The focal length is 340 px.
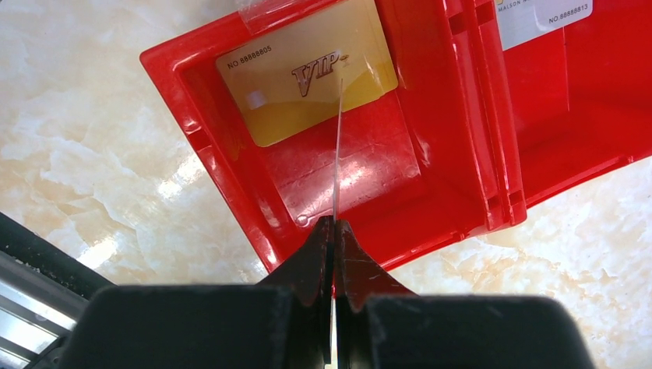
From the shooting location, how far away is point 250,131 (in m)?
0.195

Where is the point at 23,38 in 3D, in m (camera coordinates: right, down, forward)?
(-0.154, -0.074, 0.173)

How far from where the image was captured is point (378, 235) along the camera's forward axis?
0.229 m

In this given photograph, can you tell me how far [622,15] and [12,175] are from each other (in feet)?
1.162

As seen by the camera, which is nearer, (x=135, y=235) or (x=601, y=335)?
(x=135, y=235)

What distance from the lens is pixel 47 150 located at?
0.640 ft

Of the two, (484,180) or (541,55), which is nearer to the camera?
(484,180)

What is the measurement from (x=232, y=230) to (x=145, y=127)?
0.279 ft

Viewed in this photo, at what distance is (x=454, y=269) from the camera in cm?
28.5

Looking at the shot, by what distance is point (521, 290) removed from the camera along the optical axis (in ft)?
1.018

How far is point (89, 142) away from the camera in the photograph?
0.197 m

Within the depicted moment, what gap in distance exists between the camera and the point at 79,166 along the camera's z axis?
0.201 m

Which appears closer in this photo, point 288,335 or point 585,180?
point 288,335

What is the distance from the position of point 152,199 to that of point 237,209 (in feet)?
0.340

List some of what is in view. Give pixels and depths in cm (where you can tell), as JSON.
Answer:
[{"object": "bin", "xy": [464, 114], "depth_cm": 14.7}, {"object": "gold VIP card", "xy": [308, 75], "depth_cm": 18.7}, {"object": "white card", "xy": [542, 13]}]

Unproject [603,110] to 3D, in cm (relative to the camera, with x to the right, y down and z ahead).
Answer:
(18.0, -4.8, 21.2)

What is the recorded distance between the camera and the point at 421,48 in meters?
0.158

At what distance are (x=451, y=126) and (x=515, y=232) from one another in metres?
0.169
